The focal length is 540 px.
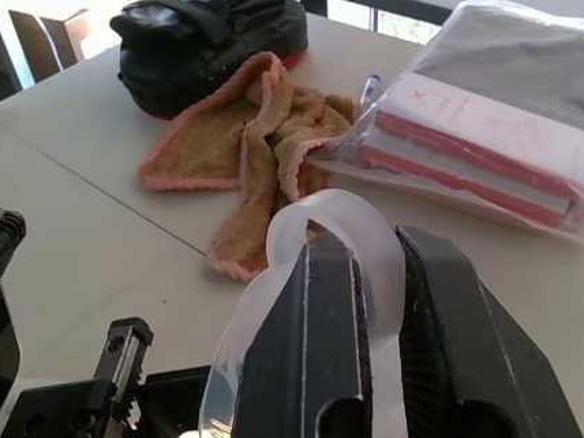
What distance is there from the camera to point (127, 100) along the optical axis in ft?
1.981

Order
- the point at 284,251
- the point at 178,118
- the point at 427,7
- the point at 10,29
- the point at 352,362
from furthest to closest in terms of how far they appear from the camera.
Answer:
1. the point at 10,29
2. the point at 427,7
3. the point at 178,118
4. the point at 284,251
5. the point at 352,362

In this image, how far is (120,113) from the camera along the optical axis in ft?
1.931

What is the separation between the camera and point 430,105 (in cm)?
42.5

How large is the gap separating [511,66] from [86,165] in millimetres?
400

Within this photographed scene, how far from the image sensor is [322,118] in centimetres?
49.9

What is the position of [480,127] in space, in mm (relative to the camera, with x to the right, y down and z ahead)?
(142, -69, 405)

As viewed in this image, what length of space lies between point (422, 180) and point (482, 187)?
4.5 centimetres

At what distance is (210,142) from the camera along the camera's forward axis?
0.510 m

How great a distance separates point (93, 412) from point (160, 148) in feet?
1.221

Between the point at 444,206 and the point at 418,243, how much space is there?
359mm

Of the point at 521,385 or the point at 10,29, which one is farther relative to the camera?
the point at 10,29

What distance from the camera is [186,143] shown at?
50.9 centimetres

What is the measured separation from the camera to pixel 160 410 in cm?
16.4

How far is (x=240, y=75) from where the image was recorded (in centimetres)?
52.9

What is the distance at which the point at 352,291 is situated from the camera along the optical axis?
0.241ft

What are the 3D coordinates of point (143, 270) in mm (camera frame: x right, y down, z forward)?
(-112, 39, 412)

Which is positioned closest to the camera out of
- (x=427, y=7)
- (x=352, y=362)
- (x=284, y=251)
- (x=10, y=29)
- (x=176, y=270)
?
(x=352, y=362)

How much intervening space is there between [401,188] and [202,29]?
250 mm

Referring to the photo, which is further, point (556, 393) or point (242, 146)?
point (242, 146)

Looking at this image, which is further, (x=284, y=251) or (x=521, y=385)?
(x=284, y=251)

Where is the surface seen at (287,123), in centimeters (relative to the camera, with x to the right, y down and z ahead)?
(-0.4, -8.6, 48.3)
